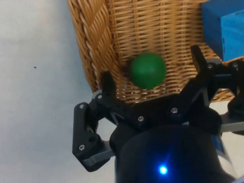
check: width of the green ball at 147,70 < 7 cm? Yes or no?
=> Yes
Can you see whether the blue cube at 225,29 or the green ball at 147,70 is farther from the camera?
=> The green ball
